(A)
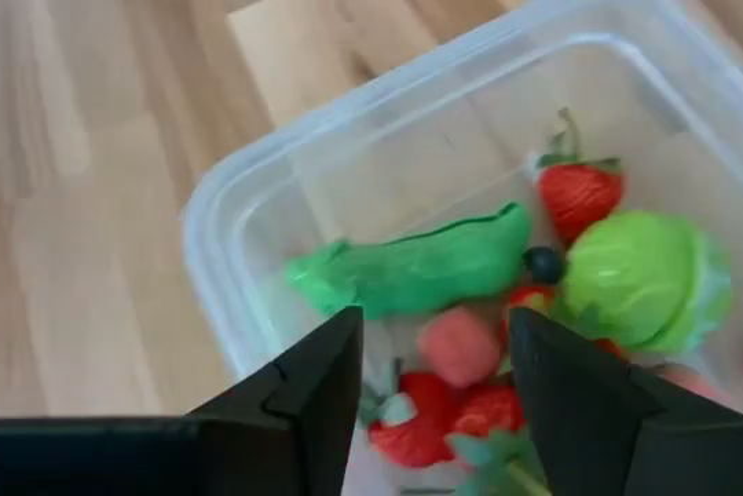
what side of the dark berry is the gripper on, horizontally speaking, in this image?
left
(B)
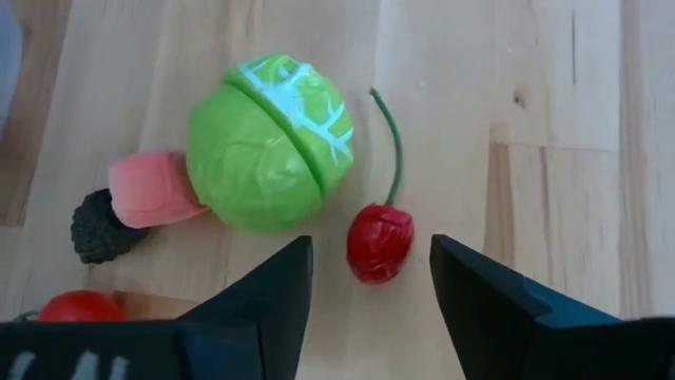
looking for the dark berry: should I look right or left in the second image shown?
left
